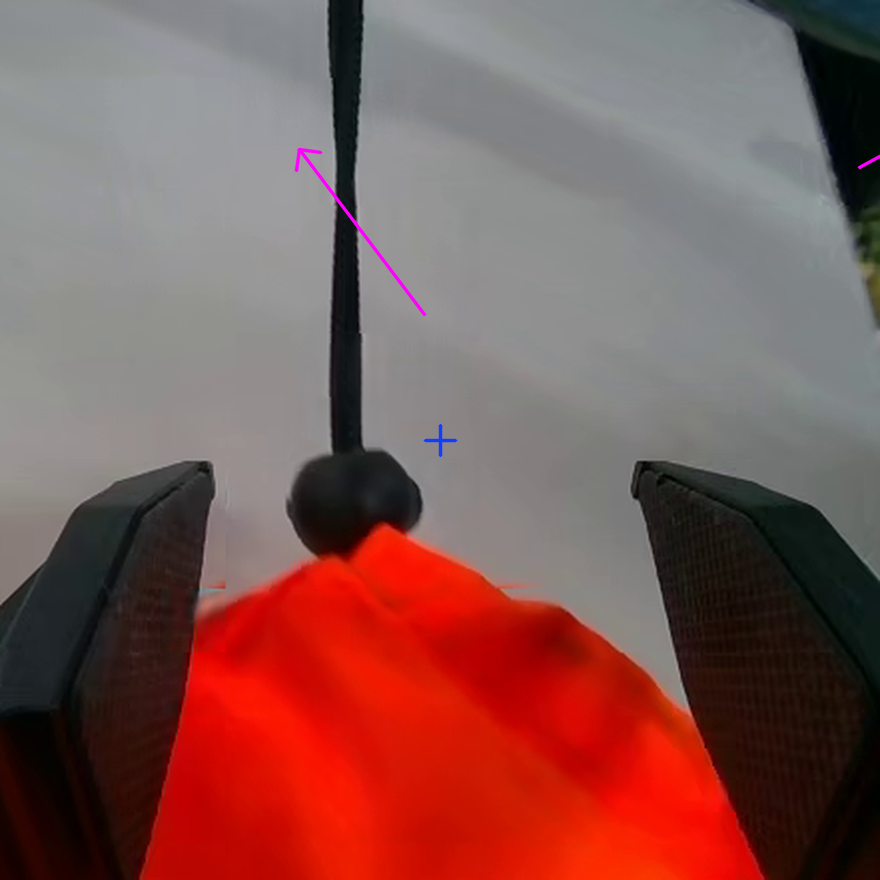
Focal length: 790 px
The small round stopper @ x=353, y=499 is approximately 0.018 meters in width.
